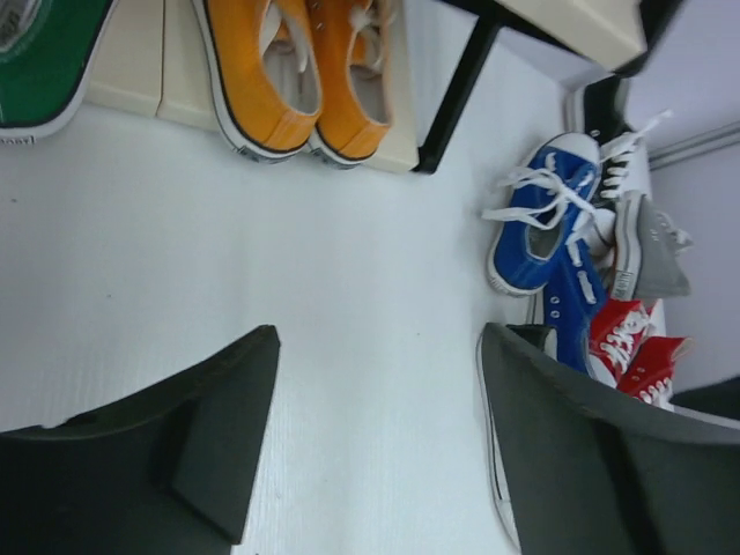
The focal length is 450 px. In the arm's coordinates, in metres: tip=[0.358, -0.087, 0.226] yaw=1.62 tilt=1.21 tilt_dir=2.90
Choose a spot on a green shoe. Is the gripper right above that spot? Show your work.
Green shoe: pixel (50, 37)
Where the gripper would land: (201, 364)
Gap right in the image ~ -0.110 m
Gap up in the image ~ 0.157 m
Image right, in the arm's axes = (cos(yaw), sin(yaw)) = (cos(1.62), sin(1.62)) = (-0.049, 0.999)
Image up, in the arm's axes = (-sin(yaw), cos(yaw)) = (-0.999, -0.049)
Move = gap right * image right + gap up * image up = -0.110 * (-0.049, 0.999) + 0.157 * (-0.999, -0.049) = (-0.151, -0.118) m
Goal = tip + move = (0.358, -0.087) + (-0.151, -0.118) = (0.207, -0.205) m
Length of the move = sqrt((-0.151)**2 + (-0.118)**2) = 0.192 m
Lined up (within 0.02 m)? 0.192 >= 0.02, so no
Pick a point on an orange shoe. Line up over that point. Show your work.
Orange shoe: pixel (266, 86)
Where the gripper would land: (201, 364)
Gap right in the image ~ -0.001 m
Gap up in the image ~ 0.166 m
Image right, in the arm's axes = (cos(yaw), sin(yaw)) = (cos(1.62), sin(1.62)) = (-0.049, 0.999)
Image up, in the arm's axes = (-sin(yaw), cos(yaw)) = (-0.999, -0.049)
Move = gap right * image right + gap up * image up = -0.001 * (-0.049, 0.999) + 0.166 * (-0.999, -0.049) = (-0.166, -0.009) m
Goal = tip + move = (0.358, -0.087) + (-0.166, -0.009) = (0.192, -0.096) m
Length of the move = sqrt((-0.166)**2 + (-0.009)**2) = 0.166 m
Lined up already (within 0.02 m)? 0.166 >= 0.02, so no
